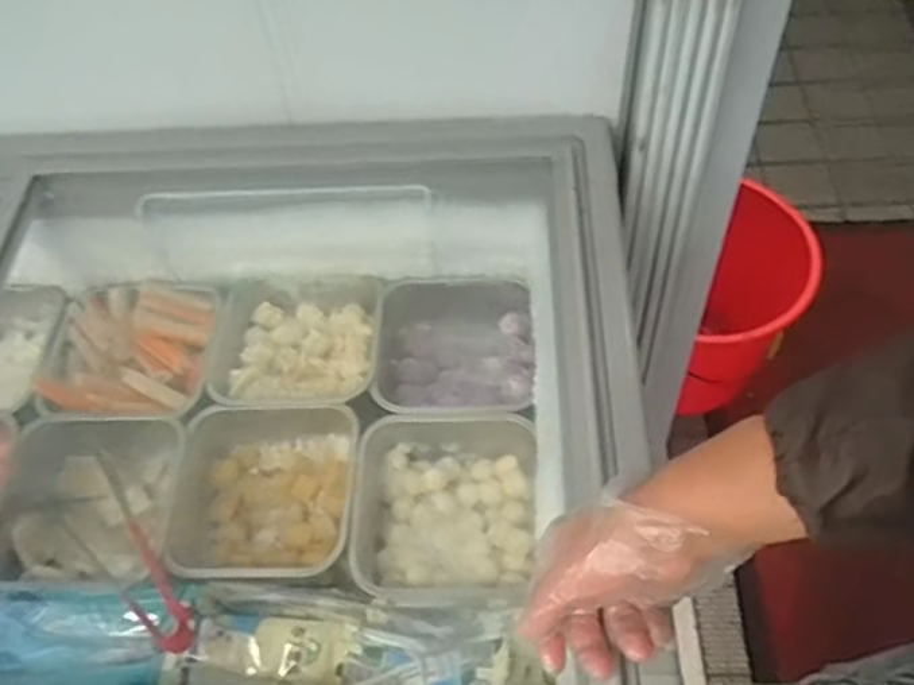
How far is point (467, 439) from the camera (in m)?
0.734
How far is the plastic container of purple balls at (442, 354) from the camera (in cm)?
88.1
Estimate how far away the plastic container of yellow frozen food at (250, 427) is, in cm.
80.2
